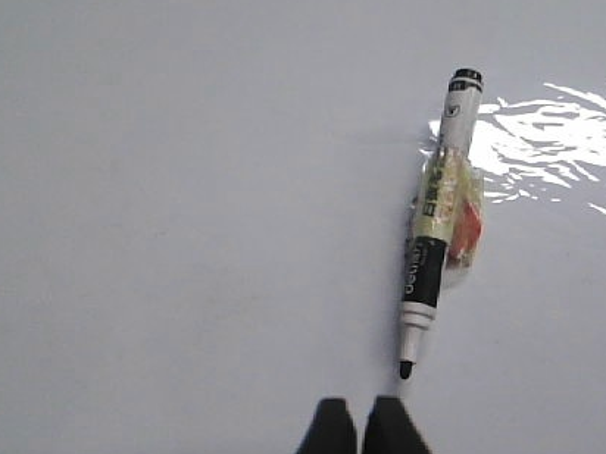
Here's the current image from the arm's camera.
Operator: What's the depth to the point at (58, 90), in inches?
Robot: Maybe 14.2 inches.
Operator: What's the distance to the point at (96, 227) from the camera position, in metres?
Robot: It's 0.331 metres away.
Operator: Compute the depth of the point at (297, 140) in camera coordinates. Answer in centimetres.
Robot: It's about 33.9 centimetres away.
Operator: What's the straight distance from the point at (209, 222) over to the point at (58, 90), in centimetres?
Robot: My estimate is 10.4 centimetres.
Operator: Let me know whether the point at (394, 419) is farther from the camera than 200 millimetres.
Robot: No.
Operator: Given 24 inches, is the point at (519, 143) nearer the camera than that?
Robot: Yes.
